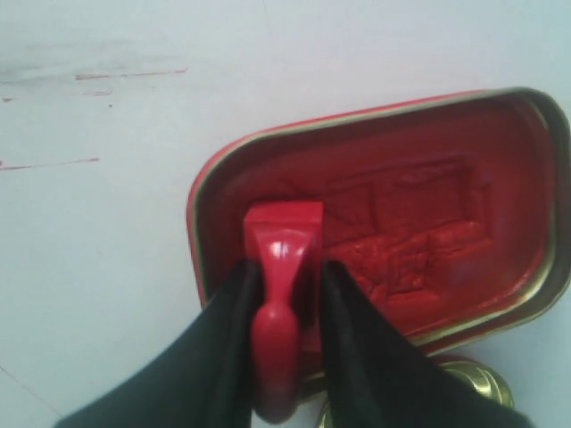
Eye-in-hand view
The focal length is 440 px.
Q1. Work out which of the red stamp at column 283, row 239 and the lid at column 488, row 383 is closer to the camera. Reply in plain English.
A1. The red stamp is closest.

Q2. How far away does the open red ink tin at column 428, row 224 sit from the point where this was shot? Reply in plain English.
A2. Maybe 16.4cm.

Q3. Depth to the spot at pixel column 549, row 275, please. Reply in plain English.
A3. Estimated at 16.8cm.

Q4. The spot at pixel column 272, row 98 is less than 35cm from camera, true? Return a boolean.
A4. True

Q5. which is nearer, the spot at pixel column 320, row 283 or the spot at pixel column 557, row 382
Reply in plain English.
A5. The spot at pixel column 320, row 283 is closer to the camera.

